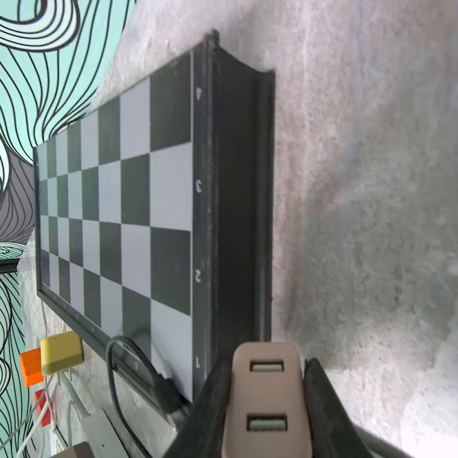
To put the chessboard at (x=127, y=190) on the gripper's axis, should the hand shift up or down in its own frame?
Move up.
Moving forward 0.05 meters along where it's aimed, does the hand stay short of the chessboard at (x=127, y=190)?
Yes
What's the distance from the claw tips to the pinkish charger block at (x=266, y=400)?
Around 1.6 centimeters, I'd say.
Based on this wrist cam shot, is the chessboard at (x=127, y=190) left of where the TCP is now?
Yes
